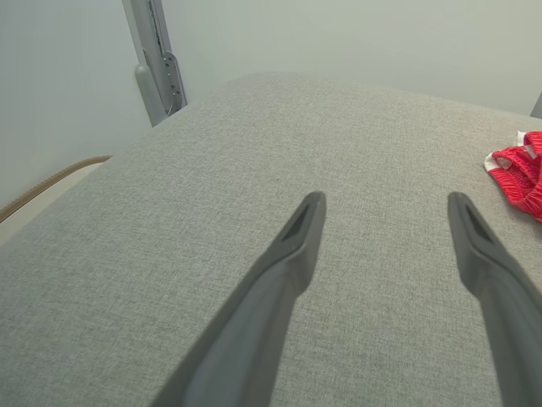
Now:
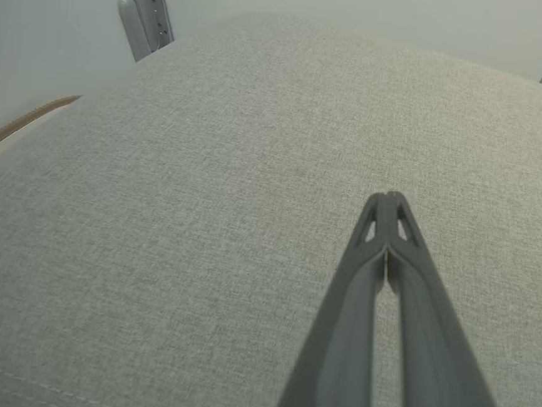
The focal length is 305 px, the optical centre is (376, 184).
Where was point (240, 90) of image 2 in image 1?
[248, 147]
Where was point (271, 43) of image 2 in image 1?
[275, 102]
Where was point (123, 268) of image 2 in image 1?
[146, 318]
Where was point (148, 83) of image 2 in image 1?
[165, 146]
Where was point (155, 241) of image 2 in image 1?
[175, 292]
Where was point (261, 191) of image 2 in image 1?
[269, 239]
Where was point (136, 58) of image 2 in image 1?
[153, 121]
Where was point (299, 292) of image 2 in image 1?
[306, 333]
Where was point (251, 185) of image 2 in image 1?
[260, 234]
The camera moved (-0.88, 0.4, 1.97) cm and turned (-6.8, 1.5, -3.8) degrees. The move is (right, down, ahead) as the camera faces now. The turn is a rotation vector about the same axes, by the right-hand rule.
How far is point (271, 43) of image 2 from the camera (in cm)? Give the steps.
Same point in image 1: (275, 102)
Lens distortion: small
With the camera's turn undone = (275, 102) rotated by (6.8, -1.5, 3.8) degrees = (269, 54)
Parallax in y = 54 - 43 = 11 px
Pixels from centre = 54 - 184 = -130 px
Depth = (focal length × move down - pixels from centre × move ahead) / parallax = (305 × 0.4 - (-130) × 1.97) / 11 = (122 - (-256.1)) / 11 = 378.1 / 11 = 34.4 cm
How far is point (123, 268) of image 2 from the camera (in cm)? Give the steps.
Same point in image 1: (146, 318)
Lens distortion: too large to triangulate
Depth by eye ≈ 15.8 cm
